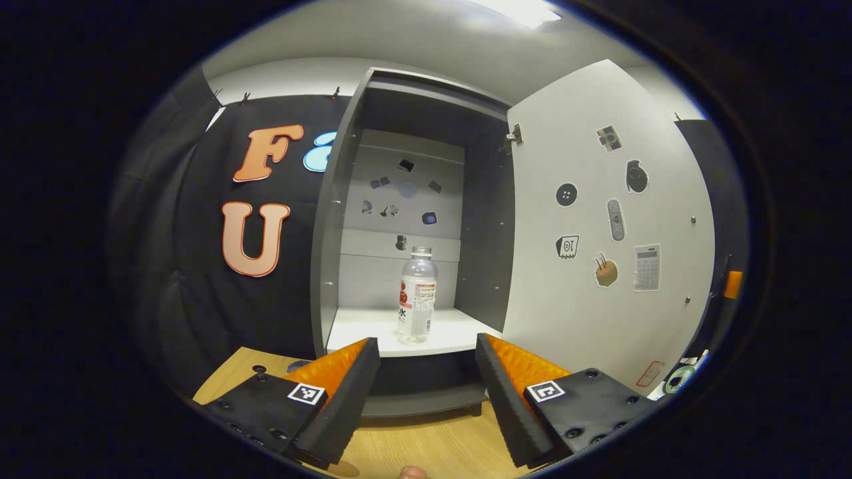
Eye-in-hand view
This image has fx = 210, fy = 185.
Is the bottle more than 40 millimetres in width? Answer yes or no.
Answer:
yes
